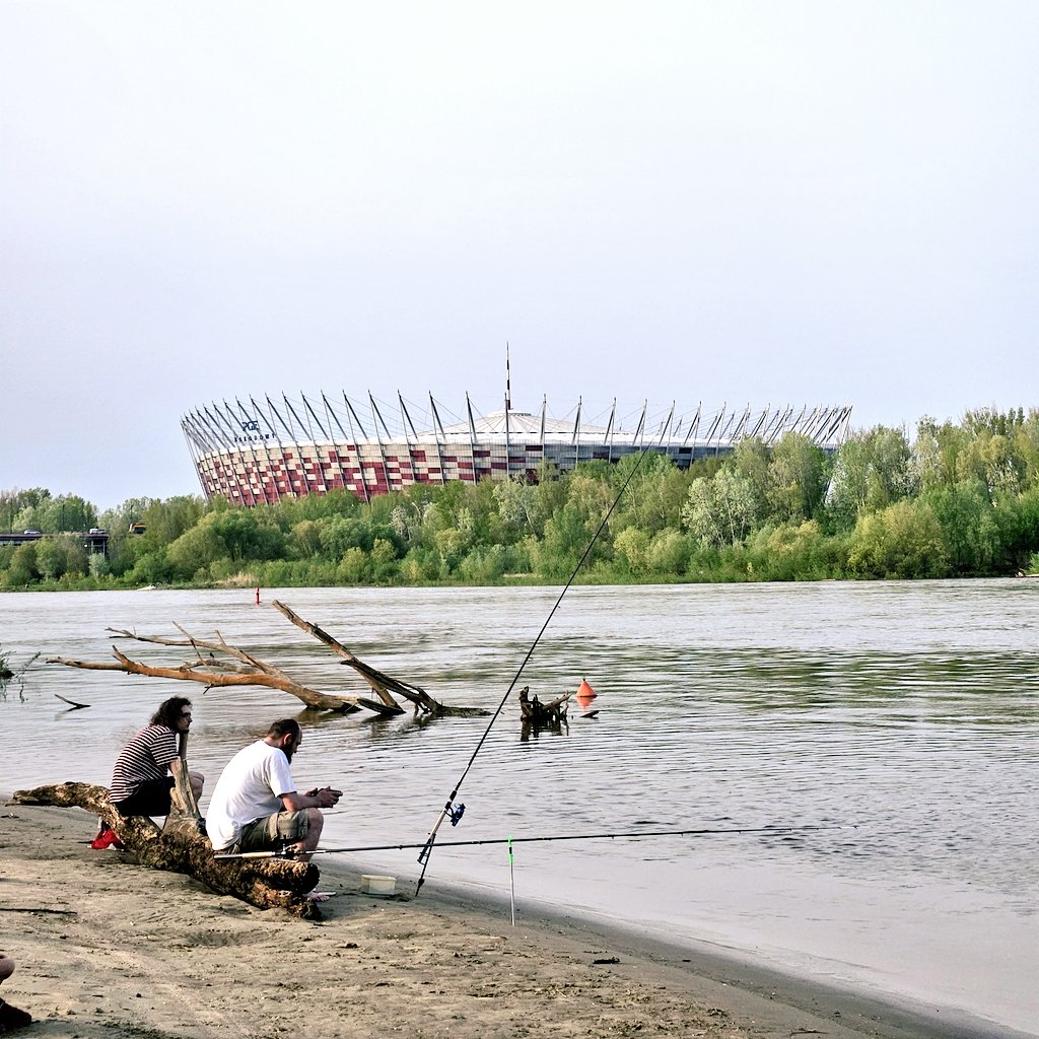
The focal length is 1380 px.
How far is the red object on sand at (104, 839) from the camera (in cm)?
984.4
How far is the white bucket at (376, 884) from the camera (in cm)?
874.2
